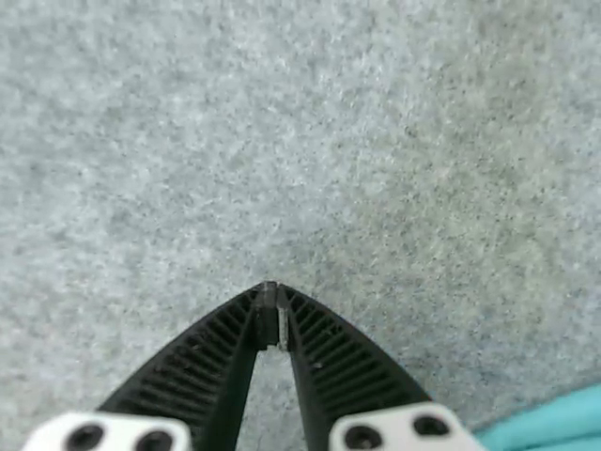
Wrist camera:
Report the depth value at the spot at pixel (258, 269). (Unit: centimetres) Round it. Approximately 13 cm
Please compare the spot at pixel (345, 367) and the spot at pixel (457, 198) and say which is nearer to the camera. The spot at pixel (345, 367)
Estimate how far from the lens the spot at pixel (470, 325) is. (Unit: centimetres) Round it. Approximately 14 cm
